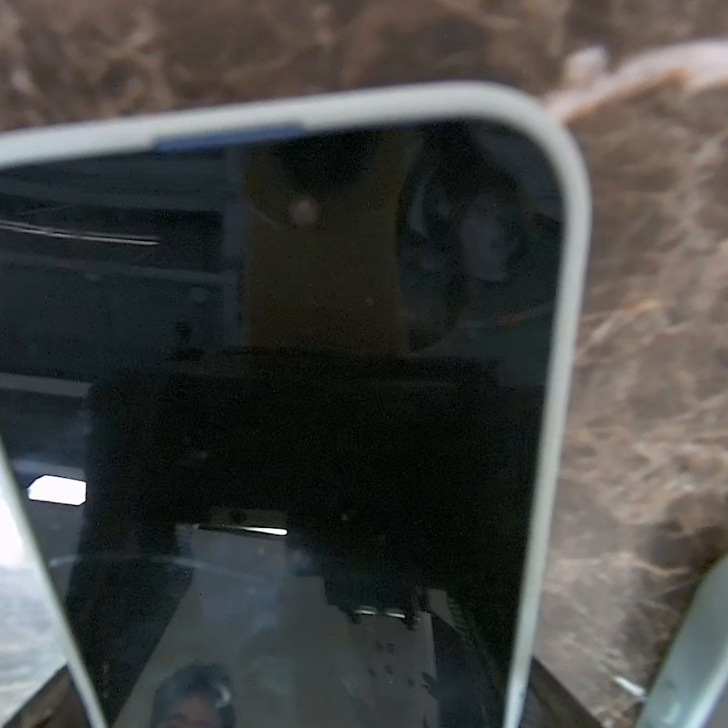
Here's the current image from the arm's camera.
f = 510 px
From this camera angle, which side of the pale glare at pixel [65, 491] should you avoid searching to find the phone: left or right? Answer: Left.
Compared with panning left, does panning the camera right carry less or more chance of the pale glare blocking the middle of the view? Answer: Less.
